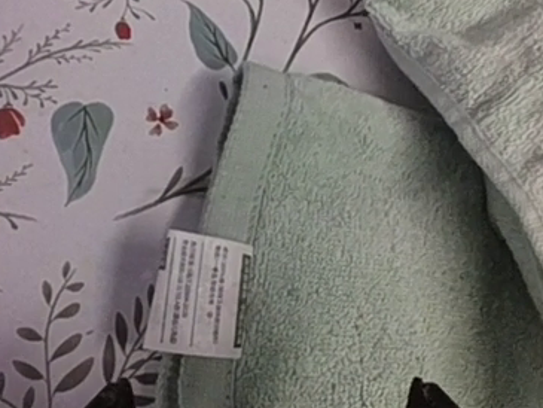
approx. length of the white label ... 32 mm
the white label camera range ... 124 mm
